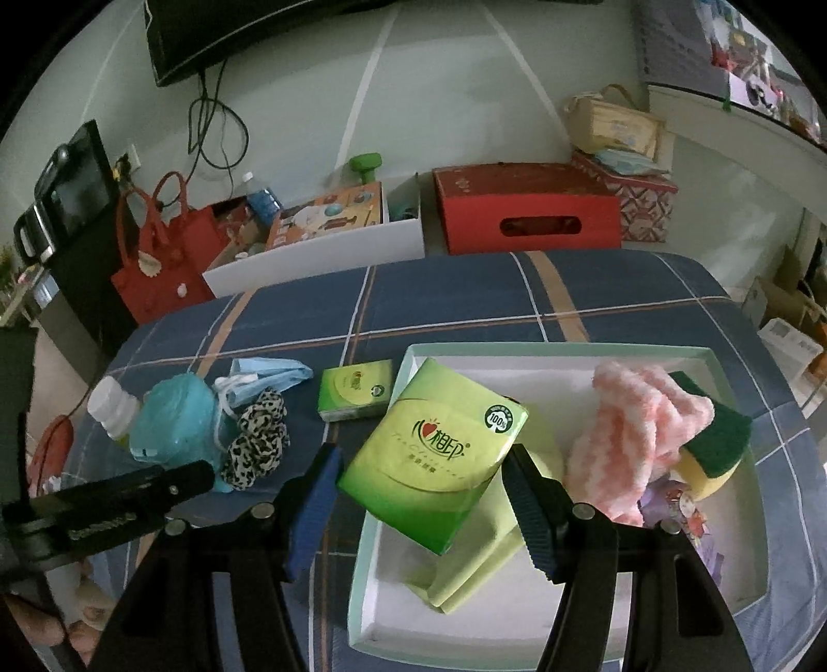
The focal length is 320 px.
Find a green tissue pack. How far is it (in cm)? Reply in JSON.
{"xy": [432, 456], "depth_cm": 10.7}
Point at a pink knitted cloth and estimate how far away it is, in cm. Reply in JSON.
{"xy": [639, 430], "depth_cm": 13.8}
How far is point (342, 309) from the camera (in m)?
0.367
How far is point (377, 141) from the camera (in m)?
0.577
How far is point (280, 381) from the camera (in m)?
0.262
